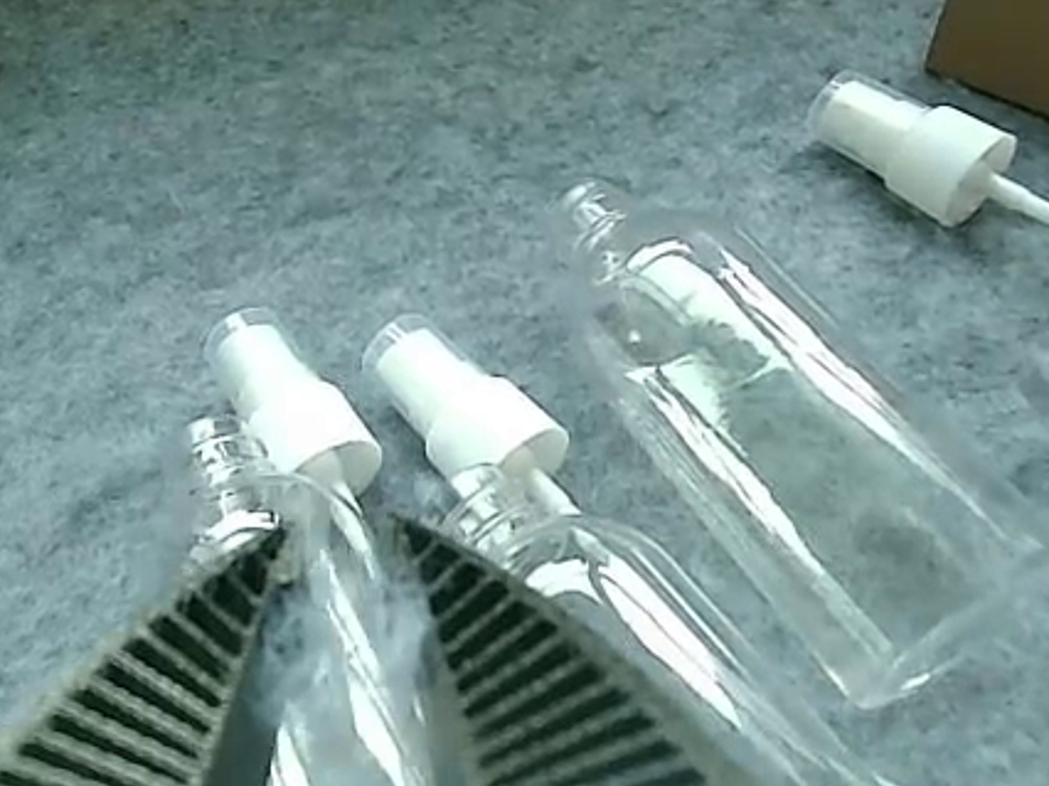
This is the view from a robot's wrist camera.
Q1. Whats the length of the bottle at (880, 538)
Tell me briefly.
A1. I'd say 0.13 m.

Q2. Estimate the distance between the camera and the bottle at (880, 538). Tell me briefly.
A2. Its depth is about 0.21 m.

